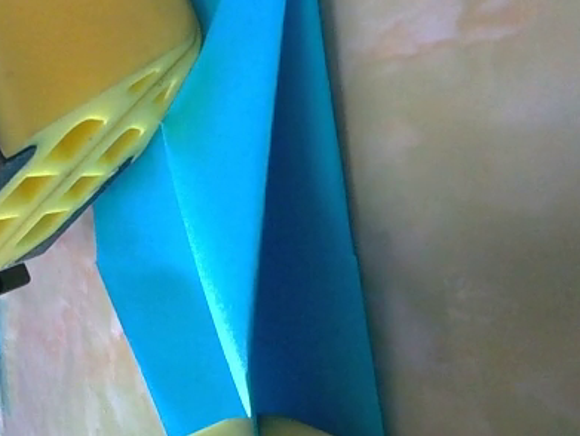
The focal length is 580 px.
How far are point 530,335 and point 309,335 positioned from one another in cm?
3.4

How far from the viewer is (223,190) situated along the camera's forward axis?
0.098m

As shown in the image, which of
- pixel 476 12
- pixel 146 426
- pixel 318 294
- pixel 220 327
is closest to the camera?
pixel 476 12

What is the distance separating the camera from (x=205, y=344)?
118 mm

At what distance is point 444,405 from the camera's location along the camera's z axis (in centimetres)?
7.4

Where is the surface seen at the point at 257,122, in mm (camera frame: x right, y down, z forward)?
(-5, -15, 89)

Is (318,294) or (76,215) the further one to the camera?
(76,215)

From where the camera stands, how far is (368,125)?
3.08 inches

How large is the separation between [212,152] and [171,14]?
0.024 meters

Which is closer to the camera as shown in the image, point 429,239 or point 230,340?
point 429,239

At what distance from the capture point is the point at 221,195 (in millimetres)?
98

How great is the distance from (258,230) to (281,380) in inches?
0.96

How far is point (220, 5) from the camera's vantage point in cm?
9.2

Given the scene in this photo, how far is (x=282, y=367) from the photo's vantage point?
0.092m

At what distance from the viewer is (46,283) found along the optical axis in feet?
0.731

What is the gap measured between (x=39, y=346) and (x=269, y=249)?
7.61 inches

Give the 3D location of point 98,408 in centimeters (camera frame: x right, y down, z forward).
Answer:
(-6.4, 6.4, 18.8)

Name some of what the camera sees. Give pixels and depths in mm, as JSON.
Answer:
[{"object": "paper", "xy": [288, 232], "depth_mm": 88}]
